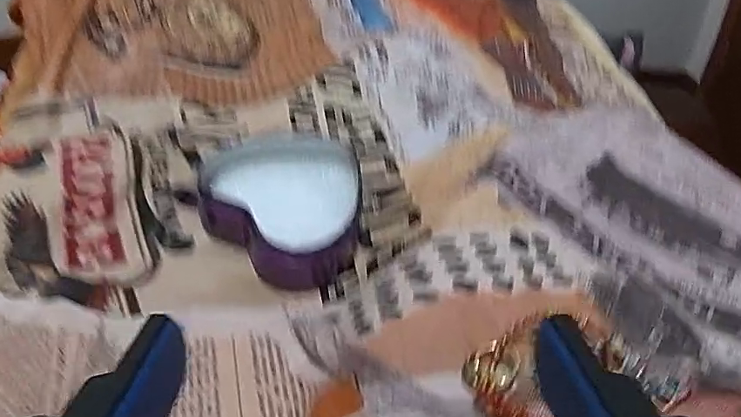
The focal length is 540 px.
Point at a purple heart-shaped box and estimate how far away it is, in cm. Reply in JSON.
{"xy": [279, 197], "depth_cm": 30.7}
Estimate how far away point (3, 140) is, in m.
0.432
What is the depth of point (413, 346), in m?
0.214
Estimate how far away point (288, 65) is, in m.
0.617
